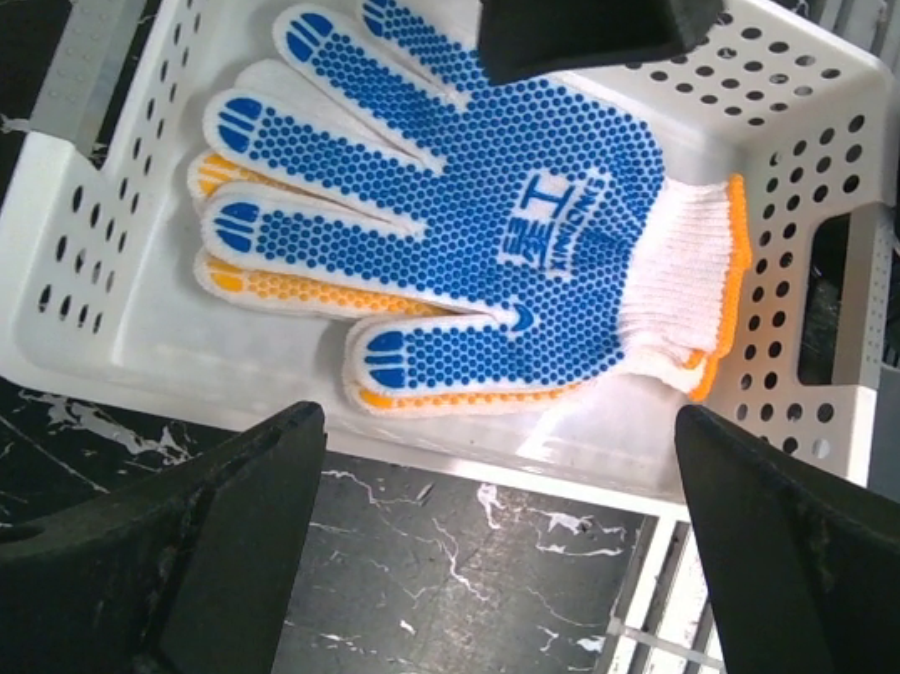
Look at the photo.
**What's the left-right separation from the fingertips to the basket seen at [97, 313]? No need to be exact. Reply in plain English.**
The off-center distance of the basket from the gripper centerline is 137 millimeters to the left.

**Along the viewing direction, how far away is the blue-dotted glove? No need to be exact. Reply in plain English.**
From where the picture was taken, the blue-dotted glove is about 265 millimeters away.

**Along the line the hand is pointing, how far ahead of the fingertips does the basket lie? No need to be exact. Reply in plain English.**
In the pointing direction, the distance still to close between the jaws and the basket is 65 millimeters.

